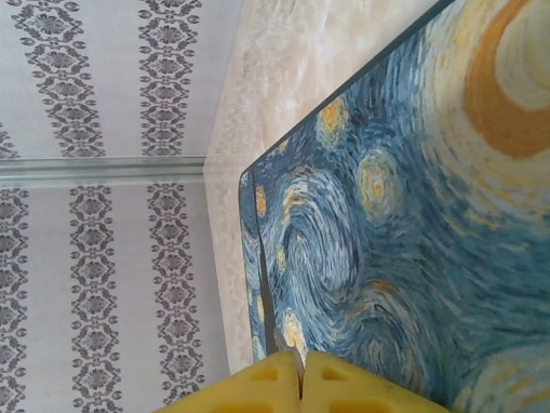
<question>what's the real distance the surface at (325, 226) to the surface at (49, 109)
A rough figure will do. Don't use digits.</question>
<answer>Sixty-five centimetres</answer>
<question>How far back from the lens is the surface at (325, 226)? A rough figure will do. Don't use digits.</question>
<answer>Twelve centimetres</answer>
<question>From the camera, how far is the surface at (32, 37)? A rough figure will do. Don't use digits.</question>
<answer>Fifty-two centimetres</answer>
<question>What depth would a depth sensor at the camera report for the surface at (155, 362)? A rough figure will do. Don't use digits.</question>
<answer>Seventy-two centimetres</answer>
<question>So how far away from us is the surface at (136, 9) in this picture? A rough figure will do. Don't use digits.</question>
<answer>Fifty centimetres</answer>
